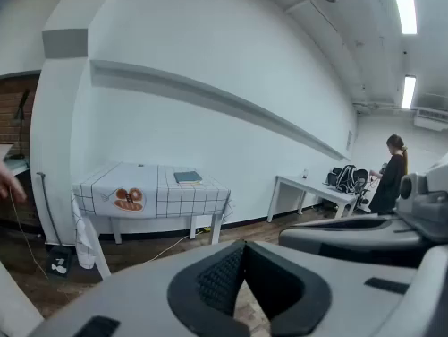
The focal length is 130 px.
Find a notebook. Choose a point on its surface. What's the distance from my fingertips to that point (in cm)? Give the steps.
Where the fingertips would meet: at (253, 236), depth ≈ 11.0 cm
Notebook: at (182, 177), depth ≈ 79.9 cm
Ahead = object depth - fingertip depth = 79.9 - 11.0 = 68.9 cm
Right of the fingertips ≈ -38.8 cm
Down from the fingertips ≈ -3.8 cm
Distance = √(ahead² + right² + down²) = √(68.9² + (-38.8)² + (-3.8)²) = 79.2 cm
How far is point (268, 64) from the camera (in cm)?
124.0
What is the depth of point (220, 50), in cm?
92.3
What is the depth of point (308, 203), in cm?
280.3
